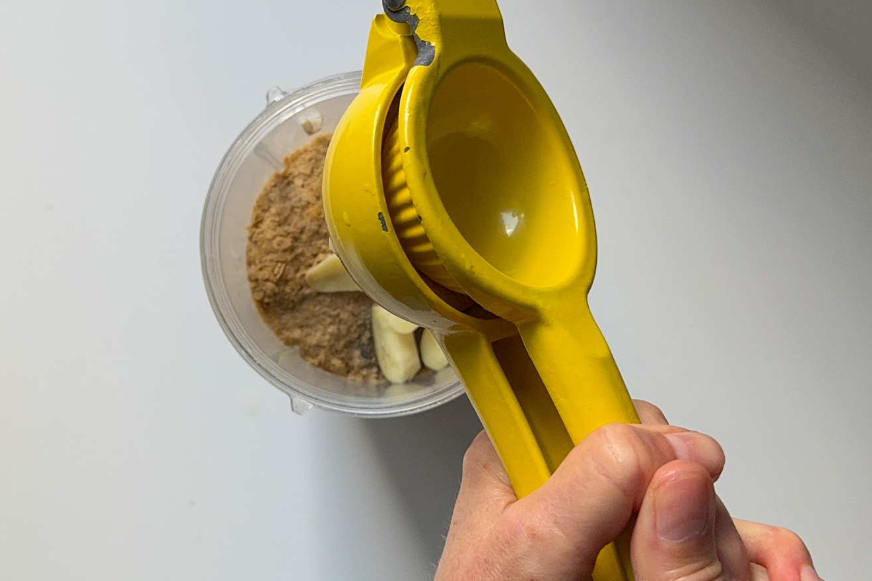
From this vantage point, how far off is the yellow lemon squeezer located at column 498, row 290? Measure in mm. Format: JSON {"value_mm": 228}
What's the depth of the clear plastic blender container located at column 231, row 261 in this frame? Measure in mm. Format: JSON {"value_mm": 341}
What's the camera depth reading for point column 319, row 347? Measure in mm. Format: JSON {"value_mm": 336}
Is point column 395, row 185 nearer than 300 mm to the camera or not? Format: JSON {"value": true}
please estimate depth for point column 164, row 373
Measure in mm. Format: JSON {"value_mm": 356}
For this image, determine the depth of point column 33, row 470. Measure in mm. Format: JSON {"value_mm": 352}
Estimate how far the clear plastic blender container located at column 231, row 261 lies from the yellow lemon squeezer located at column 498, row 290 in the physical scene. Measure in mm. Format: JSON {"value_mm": 137}
